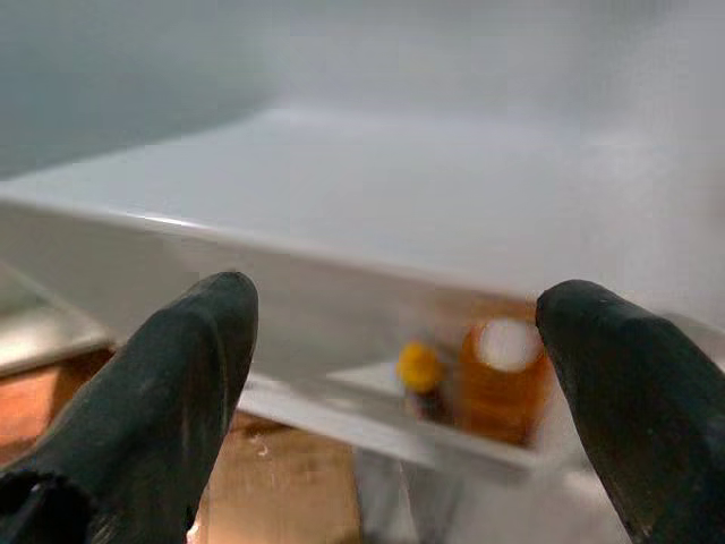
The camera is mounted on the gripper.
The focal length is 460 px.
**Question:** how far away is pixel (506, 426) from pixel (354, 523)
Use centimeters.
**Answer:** 46.5 cm

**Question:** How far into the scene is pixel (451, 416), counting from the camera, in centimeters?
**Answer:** 34.7 cm

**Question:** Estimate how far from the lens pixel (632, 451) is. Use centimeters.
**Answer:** 6.9 cm

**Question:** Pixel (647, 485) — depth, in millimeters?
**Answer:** 66 mm

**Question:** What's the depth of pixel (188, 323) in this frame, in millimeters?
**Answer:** 70 mm

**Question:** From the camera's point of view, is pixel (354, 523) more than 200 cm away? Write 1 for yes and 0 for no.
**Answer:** 0

